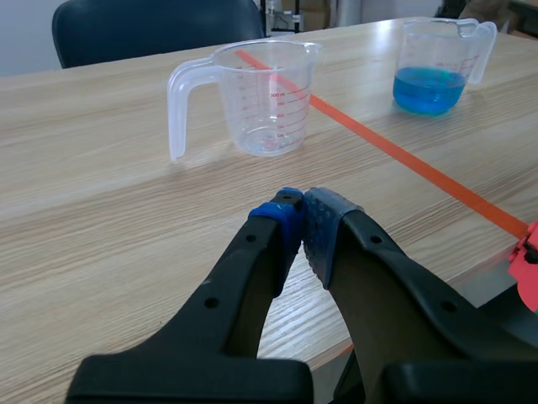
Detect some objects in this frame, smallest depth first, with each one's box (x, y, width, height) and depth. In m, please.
- orange tape strip: [236, 50, 292, 189]; 0.242 m
- clear plastic measuring cup: [168, 40, 153, 120]; 0.264 m
- measuring cup with blue liquid: [393, 19, 104, 95]; 0.346 m
- dark blue chair: [52, 0, 212, 68]; 0.629 m
- cardboard box: [301, 11, 28, 21]; 2.547 m

